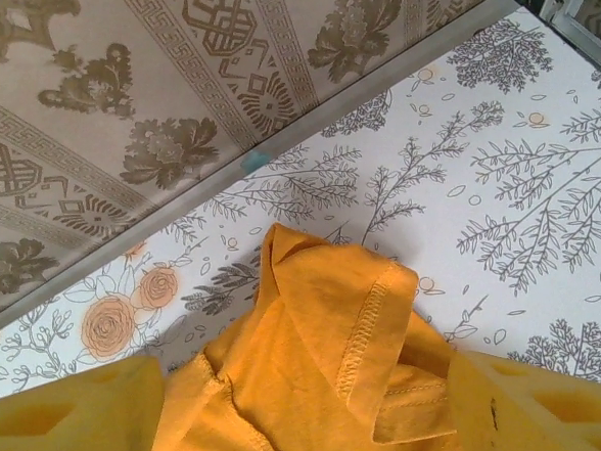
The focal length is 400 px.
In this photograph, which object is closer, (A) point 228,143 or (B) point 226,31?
(B) point 226,31

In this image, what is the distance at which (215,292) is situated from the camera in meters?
0.247

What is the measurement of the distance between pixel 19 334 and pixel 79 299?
49mm

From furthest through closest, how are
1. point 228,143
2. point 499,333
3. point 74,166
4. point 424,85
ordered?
1. point 228,143
2. point 424,85
3. point 74,166
4. point 499,333

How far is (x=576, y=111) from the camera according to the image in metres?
0.228

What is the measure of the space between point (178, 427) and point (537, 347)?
0.181 meters

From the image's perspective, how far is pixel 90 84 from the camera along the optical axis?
0.191 metres

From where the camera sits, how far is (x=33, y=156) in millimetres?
208

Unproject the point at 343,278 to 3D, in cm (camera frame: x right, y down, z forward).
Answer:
(2.1, 2.6, 19.4)

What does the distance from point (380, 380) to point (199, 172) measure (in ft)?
0.616

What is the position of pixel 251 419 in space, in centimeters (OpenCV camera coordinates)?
(-2.5, 10.1, 20.8)

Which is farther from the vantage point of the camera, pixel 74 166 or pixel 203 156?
pixel 203 156

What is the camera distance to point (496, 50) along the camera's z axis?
0.251 metres

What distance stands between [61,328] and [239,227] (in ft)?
0.453

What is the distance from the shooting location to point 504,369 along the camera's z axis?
0.262 feet

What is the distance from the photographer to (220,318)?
241 mm

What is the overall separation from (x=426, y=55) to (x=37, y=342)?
1.080ft

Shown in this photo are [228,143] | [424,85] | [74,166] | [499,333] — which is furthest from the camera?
[228,143]

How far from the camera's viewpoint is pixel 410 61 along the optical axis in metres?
0.275

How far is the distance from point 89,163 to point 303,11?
0.149 meters

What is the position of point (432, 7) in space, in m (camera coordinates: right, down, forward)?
(0.089, -0.147, 0.266)

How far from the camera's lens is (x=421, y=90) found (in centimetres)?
25.5
